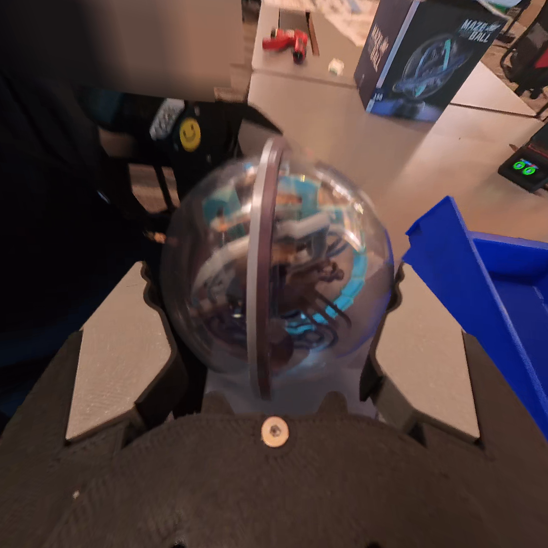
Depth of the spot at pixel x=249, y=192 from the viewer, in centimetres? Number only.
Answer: 11.1
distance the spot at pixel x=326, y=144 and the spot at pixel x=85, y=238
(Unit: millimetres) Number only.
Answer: 416
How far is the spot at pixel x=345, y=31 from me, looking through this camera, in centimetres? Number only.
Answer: 76.3
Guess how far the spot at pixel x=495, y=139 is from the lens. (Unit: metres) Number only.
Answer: 0.519
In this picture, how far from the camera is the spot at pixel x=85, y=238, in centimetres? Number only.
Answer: 31.0
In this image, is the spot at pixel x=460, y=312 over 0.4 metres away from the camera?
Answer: nope
